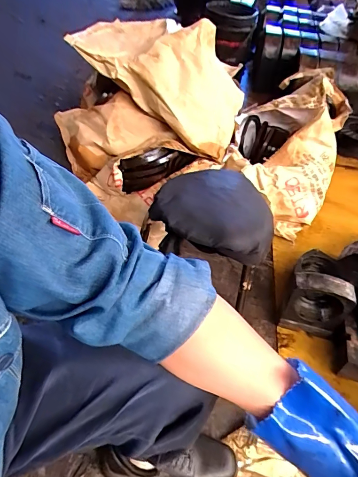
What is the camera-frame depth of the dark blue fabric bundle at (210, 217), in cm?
92.7
